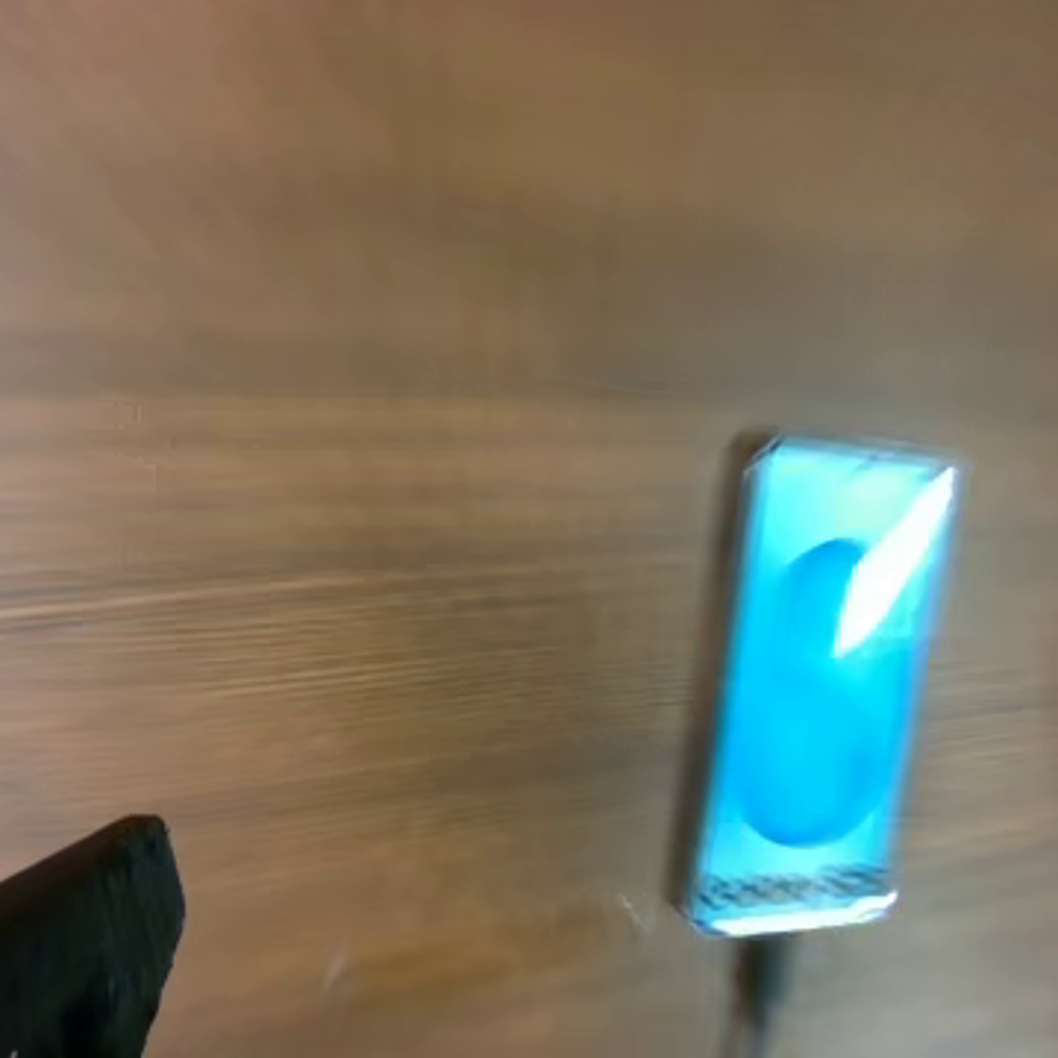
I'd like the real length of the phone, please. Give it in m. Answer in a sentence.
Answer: It's about 0.147 metres long.
